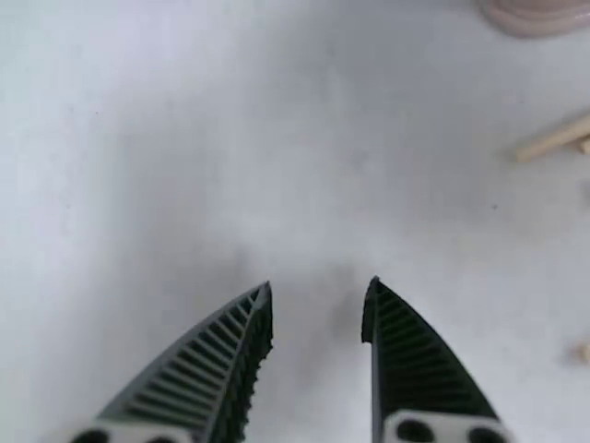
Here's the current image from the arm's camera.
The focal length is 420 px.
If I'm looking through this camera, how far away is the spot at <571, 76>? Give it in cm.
13.5 cm
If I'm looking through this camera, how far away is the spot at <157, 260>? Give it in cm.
17.0 cm
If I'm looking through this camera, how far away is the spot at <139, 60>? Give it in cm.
17.8 cm
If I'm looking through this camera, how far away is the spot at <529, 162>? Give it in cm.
13.8 cm
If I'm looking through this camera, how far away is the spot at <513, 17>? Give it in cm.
13.4 cm
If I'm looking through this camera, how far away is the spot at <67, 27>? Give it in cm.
18.7 cm
